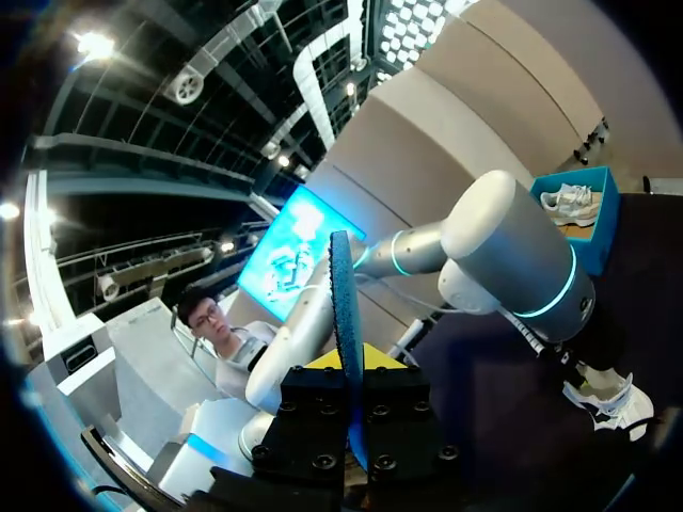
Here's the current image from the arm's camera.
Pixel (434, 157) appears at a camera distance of 153 centimetres.
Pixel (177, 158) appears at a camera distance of 350 centimetres.
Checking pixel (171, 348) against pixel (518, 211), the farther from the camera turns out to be pixel (171, 348).
